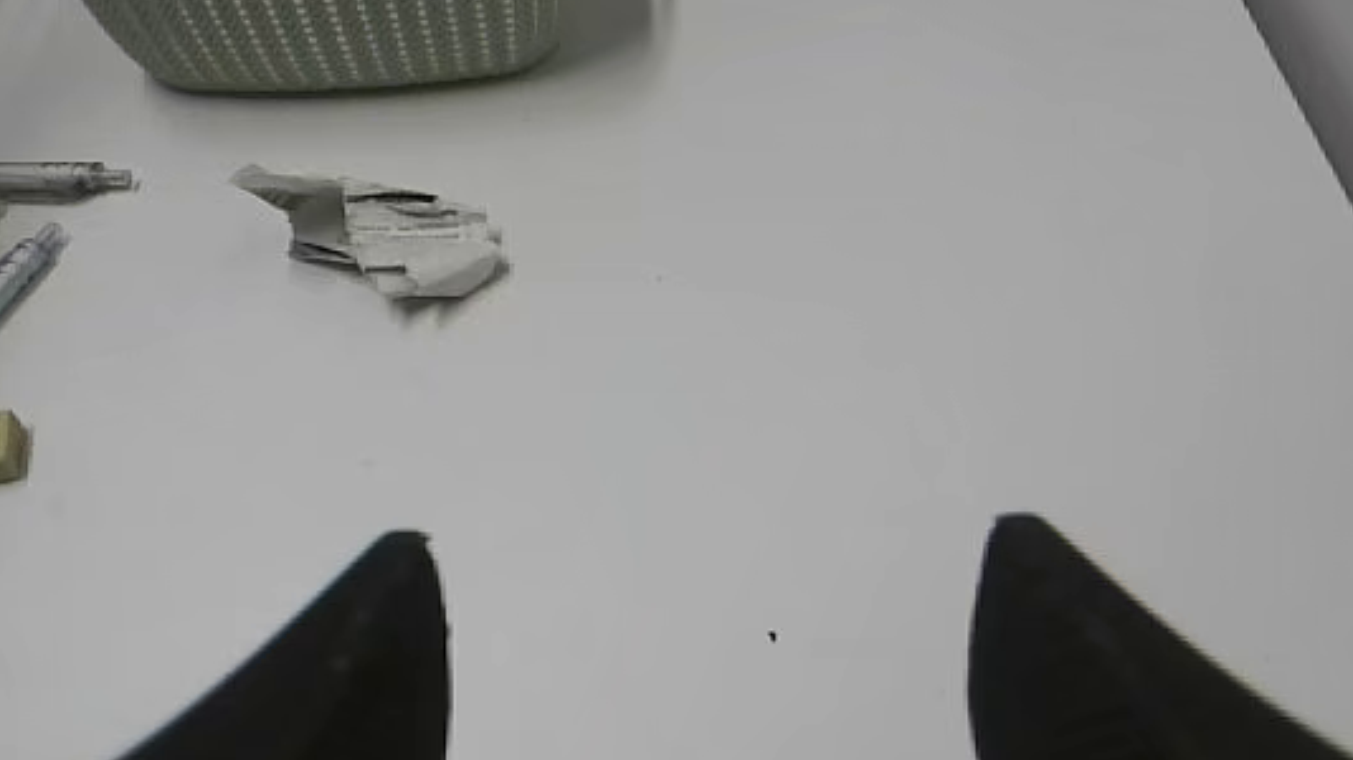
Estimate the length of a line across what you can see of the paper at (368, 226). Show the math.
Physical span ≈ 3.1 cm
Edges: (360, 269), (376, 184)
Apparent span = sqrt((376 - 360)^2 + (269 - 184)^2) = 86 px
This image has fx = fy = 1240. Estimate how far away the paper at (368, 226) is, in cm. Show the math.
Depth = focal length * physical span / apparent span = 1240 * 3.1 / 86 = 44.7 cm
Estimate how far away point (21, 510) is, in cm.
38.8
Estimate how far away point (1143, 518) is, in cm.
38.1
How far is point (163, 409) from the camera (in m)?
0.411
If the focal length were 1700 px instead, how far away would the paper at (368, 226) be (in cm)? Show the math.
Depth = focal length * physical span / apparent span = 1700 * 3.1 / 86 = 61.3 cm
